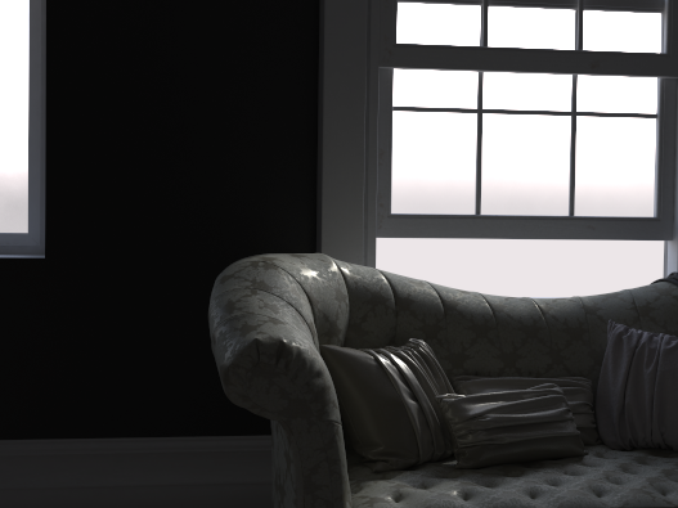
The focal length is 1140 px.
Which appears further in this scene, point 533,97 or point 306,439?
point 533,97

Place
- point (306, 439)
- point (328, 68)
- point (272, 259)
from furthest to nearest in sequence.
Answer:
point (328, 68)
point (272, 259)
point (306, 439)

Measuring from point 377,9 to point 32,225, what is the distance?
5.77ft

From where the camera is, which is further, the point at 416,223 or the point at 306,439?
the point at 416,223

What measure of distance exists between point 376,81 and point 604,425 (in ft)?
5.53

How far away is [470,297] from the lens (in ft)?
14.5

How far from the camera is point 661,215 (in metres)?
5.11

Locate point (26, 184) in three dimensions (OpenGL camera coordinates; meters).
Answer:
(-1.38, 0.31, -4.99)

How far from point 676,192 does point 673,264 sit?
1.05ft

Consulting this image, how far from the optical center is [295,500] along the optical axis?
3256 mm

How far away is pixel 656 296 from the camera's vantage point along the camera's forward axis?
455 centimetres

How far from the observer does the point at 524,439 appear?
149 inches

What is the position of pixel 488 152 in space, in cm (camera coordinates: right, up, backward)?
(65, 44, -498)

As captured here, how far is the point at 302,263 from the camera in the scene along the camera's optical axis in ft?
13.3

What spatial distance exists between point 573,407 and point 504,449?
19.2 inches

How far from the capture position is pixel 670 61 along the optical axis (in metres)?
5.03

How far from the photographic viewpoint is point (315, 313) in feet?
12.8

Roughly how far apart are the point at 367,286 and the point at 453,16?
1361 mm

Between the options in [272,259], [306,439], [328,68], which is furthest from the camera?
[328,68]

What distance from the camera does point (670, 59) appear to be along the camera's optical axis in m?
5.03

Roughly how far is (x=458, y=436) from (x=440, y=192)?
145cm

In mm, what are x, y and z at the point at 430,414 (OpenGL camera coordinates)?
(307, -541, -3845)

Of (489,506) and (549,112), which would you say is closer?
(489,506)
